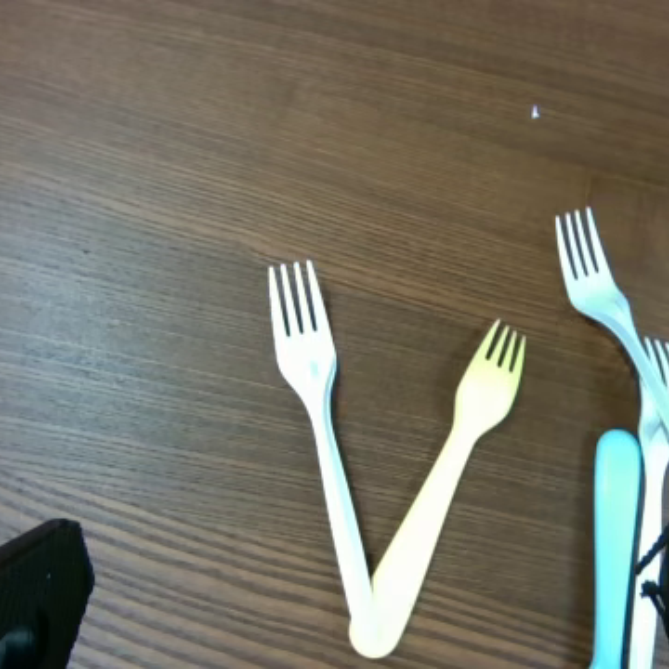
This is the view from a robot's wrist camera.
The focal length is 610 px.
Q1. how far do the fingers have to go forward to get to the yellow fork near (x=461, y=437)
A1. 6.1in

Q2. How far does the hand have to reach forward to get level with the white fork near (x=313, y=393)?
A2. 6.3in

Q3. Please say if the white fork near (x=313, y=393) is on the left or right of the tool.
A3. left

Q4. What lateral correction lines the TCP up with the yellow fork near (x=461, y=437)?
A4. right 1.5in

